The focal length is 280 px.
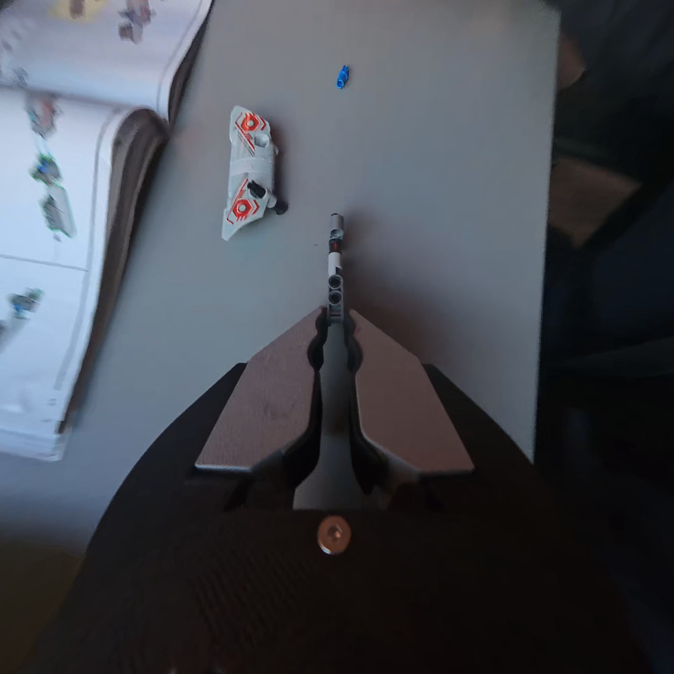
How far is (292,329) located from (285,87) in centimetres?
17.4

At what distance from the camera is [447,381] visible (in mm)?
89

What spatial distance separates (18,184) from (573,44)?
0.38m

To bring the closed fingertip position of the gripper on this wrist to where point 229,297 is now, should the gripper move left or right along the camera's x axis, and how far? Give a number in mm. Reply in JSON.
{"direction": "left", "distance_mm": 59}

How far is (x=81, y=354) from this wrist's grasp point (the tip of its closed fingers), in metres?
0.13

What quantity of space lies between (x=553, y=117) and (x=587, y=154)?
0.13 metres

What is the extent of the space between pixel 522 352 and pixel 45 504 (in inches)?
9.91

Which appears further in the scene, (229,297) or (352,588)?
(229,297)

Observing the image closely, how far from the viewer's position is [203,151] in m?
0.17

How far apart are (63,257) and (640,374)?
321 millimetres

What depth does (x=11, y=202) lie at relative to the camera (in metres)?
0.14

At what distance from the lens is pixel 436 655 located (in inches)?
1.50

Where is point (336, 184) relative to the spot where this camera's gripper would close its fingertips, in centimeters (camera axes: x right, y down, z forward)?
(0.0, -7.7, 1.8)

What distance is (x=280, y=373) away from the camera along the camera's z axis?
0.299ft

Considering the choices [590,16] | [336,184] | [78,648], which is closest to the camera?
[78,648]

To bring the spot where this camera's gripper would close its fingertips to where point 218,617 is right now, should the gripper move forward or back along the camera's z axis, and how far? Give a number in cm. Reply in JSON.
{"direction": "back", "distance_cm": 11.1}

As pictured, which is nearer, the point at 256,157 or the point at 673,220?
the point at 256,157

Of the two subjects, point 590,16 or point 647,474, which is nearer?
point 647,474

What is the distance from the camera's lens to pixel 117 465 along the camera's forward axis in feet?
0.46

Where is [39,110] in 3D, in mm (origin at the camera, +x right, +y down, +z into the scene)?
(-151, -115, 143)

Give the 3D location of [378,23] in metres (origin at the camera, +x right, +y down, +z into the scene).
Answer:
(0.029, -0.214, 0.193)

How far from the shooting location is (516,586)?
0.145 feet

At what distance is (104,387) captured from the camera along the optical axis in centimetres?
14.8

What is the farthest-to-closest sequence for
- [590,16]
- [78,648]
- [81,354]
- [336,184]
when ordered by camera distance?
[590,16], [336,184], [81,354], [78,648]

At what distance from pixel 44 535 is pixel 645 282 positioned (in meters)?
0.37

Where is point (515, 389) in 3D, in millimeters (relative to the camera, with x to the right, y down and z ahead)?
(94, 27, 148)

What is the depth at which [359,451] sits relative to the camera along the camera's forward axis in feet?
0.25
